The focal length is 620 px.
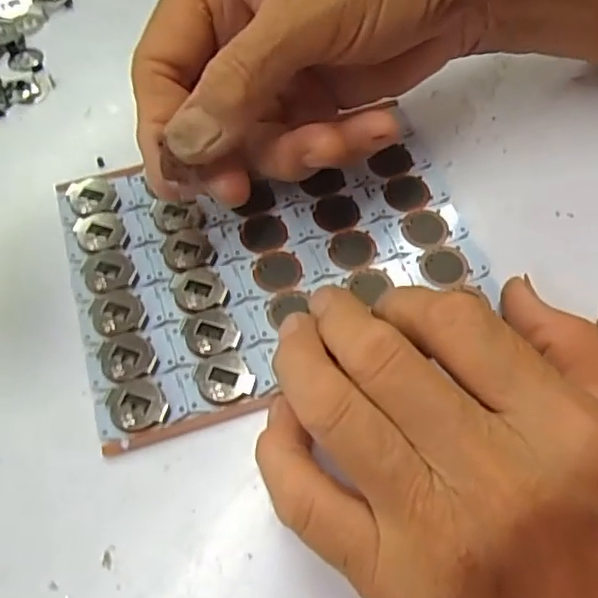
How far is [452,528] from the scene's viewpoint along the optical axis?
0.151 meters

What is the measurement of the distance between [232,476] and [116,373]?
0.053 meters

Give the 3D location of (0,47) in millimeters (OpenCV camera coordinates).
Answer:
(-141, -119, 293)

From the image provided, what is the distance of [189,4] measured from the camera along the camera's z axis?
20.5 centimetres

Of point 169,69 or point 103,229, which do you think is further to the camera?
point 103,229

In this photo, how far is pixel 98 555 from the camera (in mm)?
189

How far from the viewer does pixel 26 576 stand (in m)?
0.187

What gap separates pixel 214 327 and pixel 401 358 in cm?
7.7

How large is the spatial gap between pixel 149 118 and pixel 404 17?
9.0 cm

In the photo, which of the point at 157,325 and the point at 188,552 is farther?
the point at 157,325

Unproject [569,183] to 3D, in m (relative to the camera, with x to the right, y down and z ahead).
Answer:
(0.112, -0.048, 0.255)

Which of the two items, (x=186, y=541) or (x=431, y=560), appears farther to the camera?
(x=186, y=541)

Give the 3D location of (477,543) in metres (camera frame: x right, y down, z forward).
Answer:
(0.043, 0.059, 0.150)

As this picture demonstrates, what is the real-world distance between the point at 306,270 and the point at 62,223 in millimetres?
99

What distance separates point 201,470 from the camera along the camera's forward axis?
20.1 centimetres

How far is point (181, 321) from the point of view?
22.5 centimetres

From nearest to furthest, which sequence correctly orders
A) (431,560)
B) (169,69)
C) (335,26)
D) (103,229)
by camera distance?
(431,560)
(335,26)
(169,69)
(103,229)

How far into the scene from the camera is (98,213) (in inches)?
9.55

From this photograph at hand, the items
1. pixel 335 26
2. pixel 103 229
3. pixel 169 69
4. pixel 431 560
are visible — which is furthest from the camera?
pixel 103 229

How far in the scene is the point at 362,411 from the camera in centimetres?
16.6

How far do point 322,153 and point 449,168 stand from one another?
0.077 m

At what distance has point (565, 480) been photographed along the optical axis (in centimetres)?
14.7

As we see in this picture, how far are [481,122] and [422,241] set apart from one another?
0.071m
